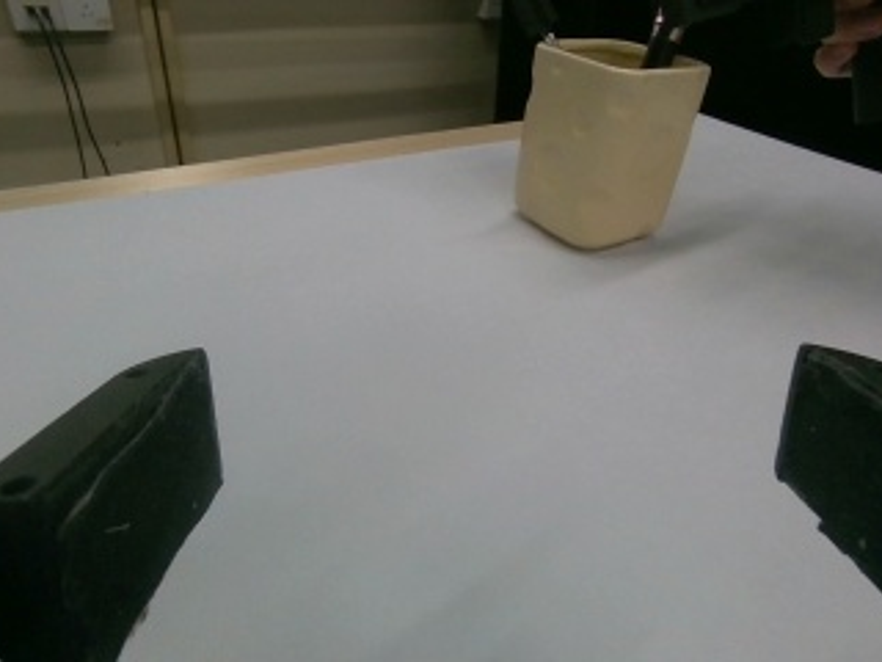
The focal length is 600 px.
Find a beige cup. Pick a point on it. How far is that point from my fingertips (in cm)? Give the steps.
Where the fingertips would meet: pixel (490, 371), depth ≈ 11.4 cm
Beige cup: pixel (610, 108), depth ≈ 32.2 cm
Ahead = object depth - fingertip depth = 32.2 - 11.4 = 20.8 cm
Right of the fingertips ≈ 8.3 cm
Down from the fingertips ≈ -12.8 cm
Straight-line distance = sqrt(ahead^2 + right^2 + down^2) = sqrt(20.8^2 + 8.3^2 + (-12.8)^2) = 25.8 cm
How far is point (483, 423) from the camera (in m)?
0.244
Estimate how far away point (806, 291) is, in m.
0.359
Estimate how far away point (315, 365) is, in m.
0.267
